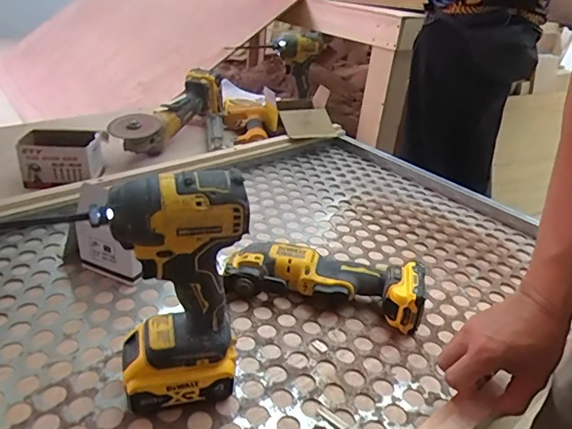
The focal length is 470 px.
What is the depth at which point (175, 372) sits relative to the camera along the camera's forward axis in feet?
1.514

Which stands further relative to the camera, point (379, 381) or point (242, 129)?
point (242, 129)

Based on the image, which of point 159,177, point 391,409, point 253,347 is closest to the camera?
point 159,177

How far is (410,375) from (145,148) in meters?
0.734

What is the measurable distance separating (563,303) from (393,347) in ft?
0.695

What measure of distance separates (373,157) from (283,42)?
1.204 ft

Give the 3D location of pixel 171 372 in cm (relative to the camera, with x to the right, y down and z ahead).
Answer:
(-11.3, 15.7, 46.2)

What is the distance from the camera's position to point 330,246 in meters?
0.776

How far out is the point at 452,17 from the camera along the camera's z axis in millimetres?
1335

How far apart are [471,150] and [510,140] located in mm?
739

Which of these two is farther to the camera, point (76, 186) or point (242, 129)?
point (242, 129)

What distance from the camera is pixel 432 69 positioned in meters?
1.372

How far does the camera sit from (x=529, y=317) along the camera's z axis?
449 millimetres

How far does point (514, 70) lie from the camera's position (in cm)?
133.3

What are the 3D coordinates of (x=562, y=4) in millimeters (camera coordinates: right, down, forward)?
(767, -582, 1291)

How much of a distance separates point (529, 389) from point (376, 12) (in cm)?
148.4

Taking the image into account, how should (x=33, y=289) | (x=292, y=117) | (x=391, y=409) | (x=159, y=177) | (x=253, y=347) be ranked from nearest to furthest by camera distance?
(x=159, y=177) → (x=391, y=409) → (x=253, y=347) → (x=33, y=289) → (x=292, y=117)

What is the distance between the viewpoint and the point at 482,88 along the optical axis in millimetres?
1378

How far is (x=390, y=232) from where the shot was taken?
0.834 metres

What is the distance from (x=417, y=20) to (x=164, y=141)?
3.416 ft

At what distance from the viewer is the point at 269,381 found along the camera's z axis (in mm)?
525

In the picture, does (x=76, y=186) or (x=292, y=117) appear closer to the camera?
(x=76, y=186)

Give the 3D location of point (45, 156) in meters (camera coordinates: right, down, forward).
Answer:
(-0.448, -0.109, 0.868)
